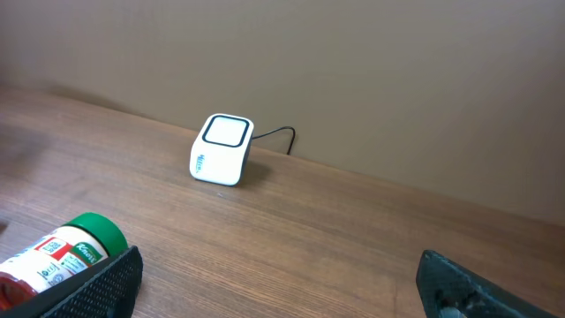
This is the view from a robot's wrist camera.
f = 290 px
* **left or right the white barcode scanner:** left
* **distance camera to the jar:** 25.8 cm
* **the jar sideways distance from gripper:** left by 17.4 cm
